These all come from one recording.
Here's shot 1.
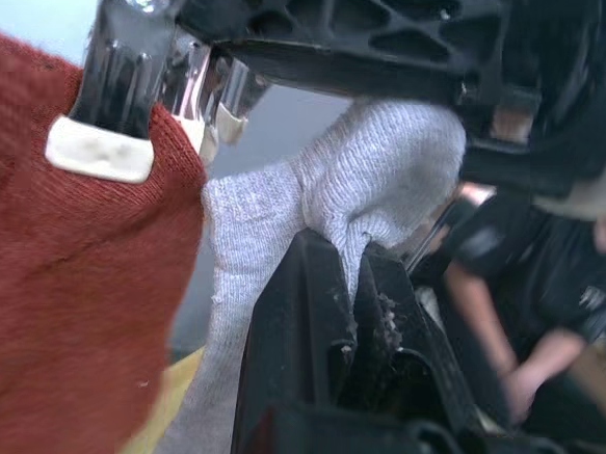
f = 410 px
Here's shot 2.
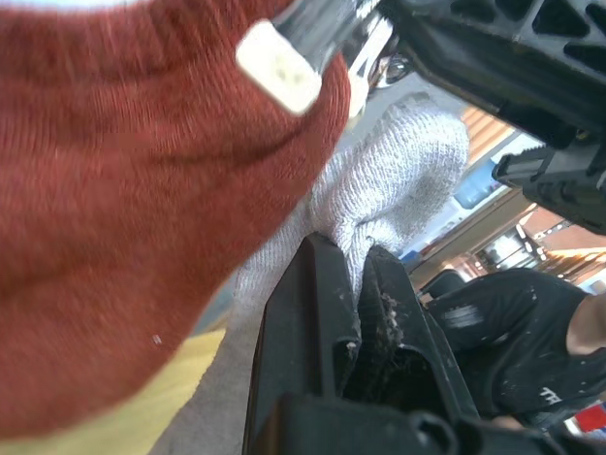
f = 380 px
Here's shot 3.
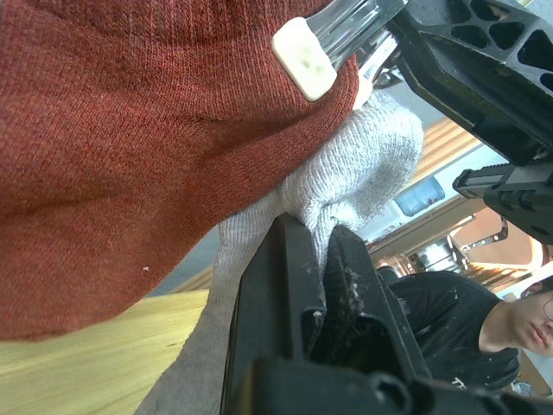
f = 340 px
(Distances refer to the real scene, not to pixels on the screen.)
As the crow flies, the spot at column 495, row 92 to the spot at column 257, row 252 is three inches.
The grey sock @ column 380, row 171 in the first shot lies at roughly three inches from the camera.
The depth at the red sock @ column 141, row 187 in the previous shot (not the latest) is three inches.
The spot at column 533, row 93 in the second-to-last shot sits four inches from the camera.
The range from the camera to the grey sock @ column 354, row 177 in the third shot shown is three inches.
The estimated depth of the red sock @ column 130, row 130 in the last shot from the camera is three inches.
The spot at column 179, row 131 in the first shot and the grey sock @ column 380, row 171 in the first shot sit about two inches from each other.
